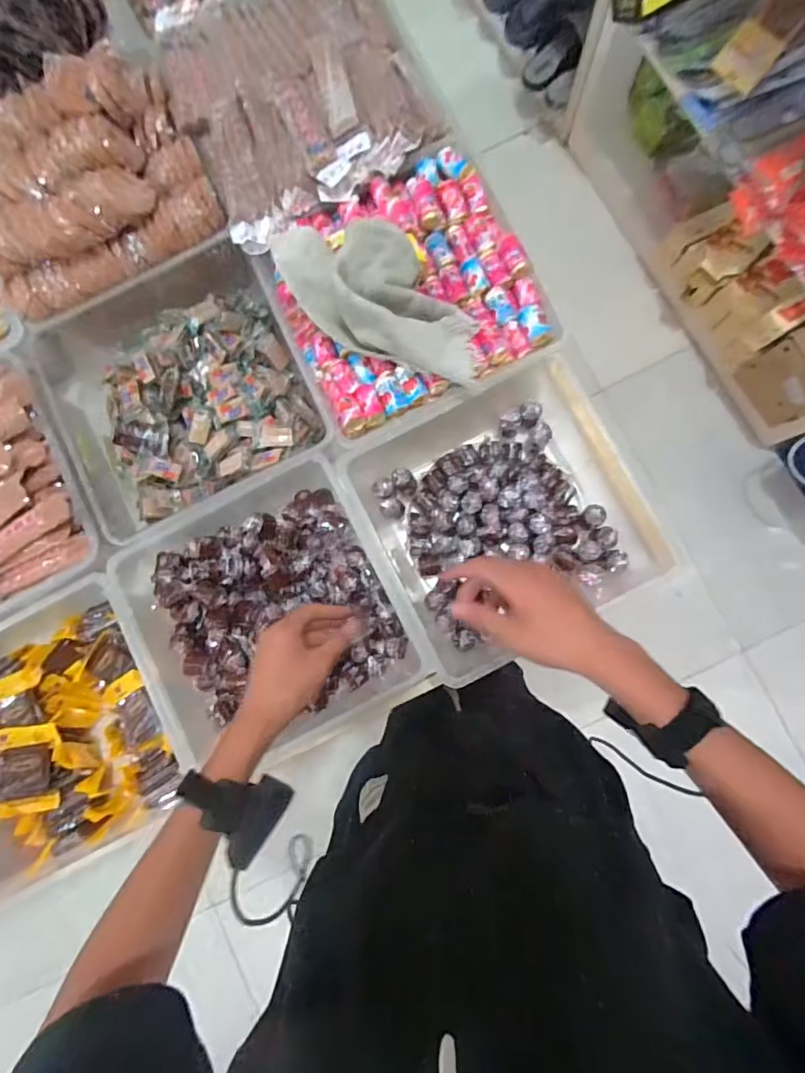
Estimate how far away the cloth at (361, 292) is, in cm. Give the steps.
Endpoints: (272, 238), (474, 382)
Actual size ≈ 26.2 cm
Apparent size = √((474 − 272)² + (382 − 238)²) = 248 px
Focal length ≈ 520 px
Depth = focal length × actual size / apparent size = 520 × 26.2 / 248 = 54.9 cm
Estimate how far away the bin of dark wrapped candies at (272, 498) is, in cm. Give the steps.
Endpoints: (189, 762), (426, 640)
Actual size ≈ 33.0 cm
Apparent size = √((426 − 189)² + (762 − 640)²) = 267 px
Depth = focal length × actual size / apparent size = 520 × 33.0 / 267 = 64.3 cm
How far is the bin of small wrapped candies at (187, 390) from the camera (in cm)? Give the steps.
Endpoints: (66, 447), (284, 337)
Actual size ≈ 31.9 cm
Apparent size = √((284 − 66)² + (447 − 337)²) = 244 px
Depth = focal length × actual size / apparent size = 520 × 31.9 / 244 = 68.0 cm
